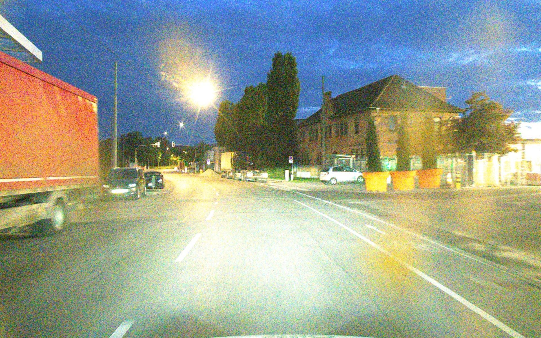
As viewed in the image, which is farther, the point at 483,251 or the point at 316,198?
the point at 316,198

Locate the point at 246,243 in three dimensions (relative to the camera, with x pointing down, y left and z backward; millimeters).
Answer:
(1498, 583, -9219)

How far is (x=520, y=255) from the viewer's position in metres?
8.12

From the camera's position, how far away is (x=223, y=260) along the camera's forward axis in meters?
7.52

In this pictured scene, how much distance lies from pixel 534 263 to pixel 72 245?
8650 millimetres

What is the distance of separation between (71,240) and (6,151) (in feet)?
8.42

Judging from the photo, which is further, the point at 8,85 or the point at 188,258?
the point at 8,85

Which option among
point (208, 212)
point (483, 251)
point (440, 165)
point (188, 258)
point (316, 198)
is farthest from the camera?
point (440, 165)

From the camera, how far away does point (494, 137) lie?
42277 millimetres

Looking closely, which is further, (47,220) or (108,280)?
(47,220)

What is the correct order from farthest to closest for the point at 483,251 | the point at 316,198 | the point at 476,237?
the point at 316,198
the point at 476,237
the point at 483,251

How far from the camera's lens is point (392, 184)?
119 feet

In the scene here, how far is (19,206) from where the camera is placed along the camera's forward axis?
942 centimetres

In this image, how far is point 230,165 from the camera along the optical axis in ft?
207

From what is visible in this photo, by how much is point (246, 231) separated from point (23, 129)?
17.1 ft

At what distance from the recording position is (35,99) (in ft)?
32.0

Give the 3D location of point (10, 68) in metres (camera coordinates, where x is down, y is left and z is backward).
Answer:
(-1.79, 5.09, -8.75)

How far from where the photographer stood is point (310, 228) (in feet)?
39.1

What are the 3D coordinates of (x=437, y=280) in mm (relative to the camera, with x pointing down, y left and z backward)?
(1504, -2247, -6299)

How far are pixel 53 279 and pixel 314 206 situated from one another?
526 inches

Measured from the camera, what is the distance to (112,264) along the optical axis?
7.23m

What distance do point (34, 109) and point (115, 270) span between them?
4.64m

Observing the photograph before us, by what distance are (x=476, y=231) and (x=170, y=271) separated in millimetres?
7656
